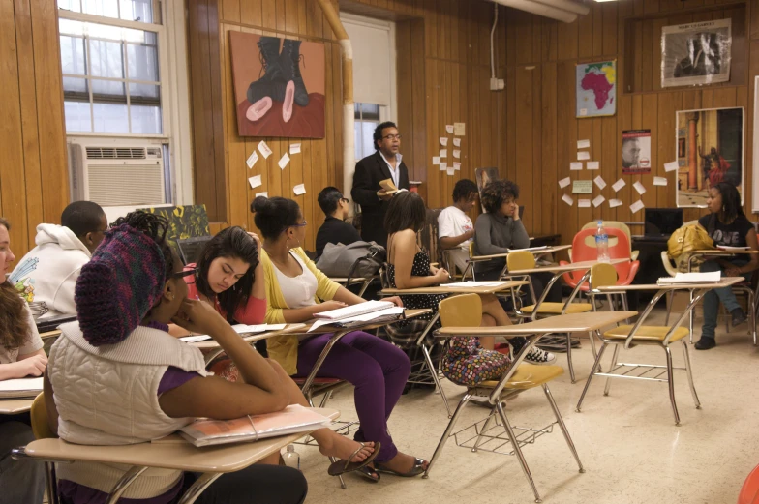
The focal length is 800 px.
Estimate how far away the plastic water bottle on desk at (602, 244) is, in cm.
711.3
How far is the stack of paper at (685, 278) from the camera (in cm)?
459.4
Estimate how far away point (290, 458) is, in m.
3.887
